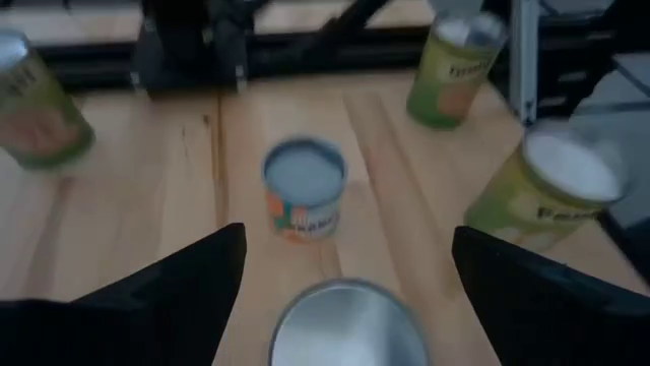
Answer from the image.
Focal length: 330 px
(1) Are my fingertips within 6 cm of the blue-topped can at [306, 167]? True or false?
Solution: false
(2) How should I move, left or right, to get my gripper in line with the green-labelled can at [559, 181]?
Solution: Looks like right.
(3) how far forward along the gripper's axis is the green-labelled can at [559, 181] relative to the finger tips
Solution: Roughly 8.9 cm.
